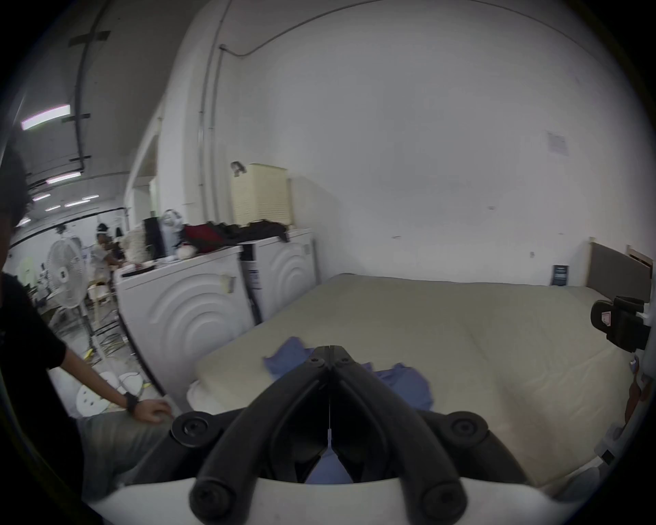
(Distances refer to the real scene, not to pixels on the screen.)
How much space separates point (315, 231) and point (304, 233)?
0.223 m

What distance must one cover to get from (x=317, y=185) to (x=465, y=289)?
1.241m

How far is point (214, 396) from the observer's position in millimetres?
426

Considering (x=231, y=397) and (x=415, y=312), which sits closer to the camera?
(x=231, y=397)

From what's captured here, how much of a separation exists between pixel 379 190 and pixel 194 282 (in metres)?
1.185

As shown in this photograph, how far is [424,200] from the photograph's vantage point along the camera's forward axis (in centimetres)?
110.1

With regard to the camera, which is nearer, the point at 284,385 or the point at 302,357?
the point at 284,385

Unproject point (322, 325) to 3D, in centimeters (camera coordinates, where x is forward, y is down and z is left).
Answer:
(75.8, 25.2, 2.5)

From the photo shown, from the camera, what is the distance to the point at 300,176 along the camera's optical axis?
1459mm

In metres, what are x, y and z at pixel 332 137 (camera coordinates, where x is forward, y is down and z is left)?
(1.251, -0.939, -0.035)

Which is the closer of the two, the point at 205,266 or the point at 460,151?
the point at 205,266

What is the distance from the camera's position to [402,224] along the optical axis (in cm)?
120.7

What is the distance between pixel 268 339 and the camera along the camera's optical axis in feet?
2.230

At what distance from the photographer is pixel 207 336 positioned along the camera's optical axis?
672 mm

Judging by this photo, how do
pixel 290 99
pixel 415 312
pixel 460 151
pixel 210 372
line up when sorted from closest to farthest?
pixel 210 372
pixel 415 312
pixel 460 151
pixel 290 99

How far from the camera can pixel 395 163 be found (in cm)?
112.0

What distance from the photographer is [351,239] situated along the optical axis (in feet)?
4.609

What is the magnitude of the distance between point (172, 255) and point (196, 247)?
153 mm

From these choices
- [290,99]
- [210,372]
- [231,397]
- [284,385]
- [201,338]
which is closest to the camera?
[284,385]

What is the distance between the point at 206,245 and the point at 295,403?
804 millimetres

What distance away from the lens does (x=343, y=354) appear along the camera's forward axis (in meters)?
0.098

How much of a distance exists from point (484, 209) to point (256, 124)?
2053mm

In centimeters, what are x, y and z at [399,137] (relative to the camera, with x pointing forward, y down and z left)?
(105.1, -83.2, -47.0)
